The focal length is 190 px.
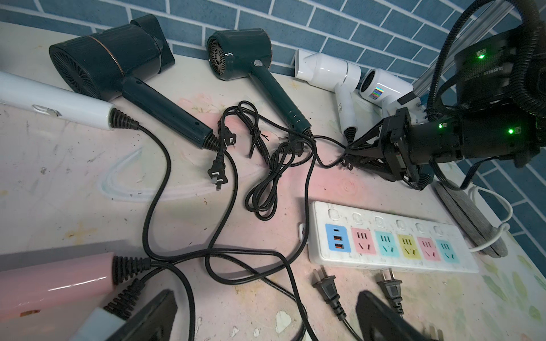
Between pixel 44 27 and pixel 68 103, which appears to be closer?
pixel 68 103

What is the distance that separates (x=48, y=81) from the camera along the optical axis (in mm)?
258

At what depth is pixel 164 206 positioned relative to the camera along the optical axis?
9.02 inches

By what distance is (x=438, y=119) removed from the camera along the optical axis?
0.845ft

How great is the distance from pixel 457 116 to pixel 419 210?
20.7cm

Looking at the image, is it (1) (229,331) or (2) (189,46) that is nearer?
(1) (229,331)

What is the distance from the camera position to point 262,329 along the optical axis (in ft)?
0.664

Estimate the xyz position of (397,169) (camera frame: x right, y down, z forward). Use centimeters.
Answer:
(19.9, -1.7, 29.2)

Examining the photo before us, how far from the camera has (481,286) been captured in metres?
0.338

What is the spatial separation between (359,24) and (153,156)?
49.7cm

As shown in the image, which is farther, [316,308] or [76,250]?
[316,308]

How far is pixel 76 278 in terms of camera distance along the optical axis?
0.153m

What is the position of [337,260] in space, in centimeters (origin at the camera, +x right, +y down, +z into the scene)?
(8.6, 9.1, 23.6)

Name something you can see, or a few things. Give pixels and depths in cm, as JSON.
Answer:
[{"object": "grey flat disc", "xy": [466, 218], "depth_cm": 37.8}]

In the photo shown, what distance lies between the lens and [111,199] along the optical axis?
21.4 cm

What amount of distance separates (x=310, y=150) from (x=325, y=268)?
0.192 meters

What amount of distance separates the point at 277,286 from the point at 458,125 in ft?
0.920

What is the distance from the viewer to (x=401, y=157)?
0.894ft
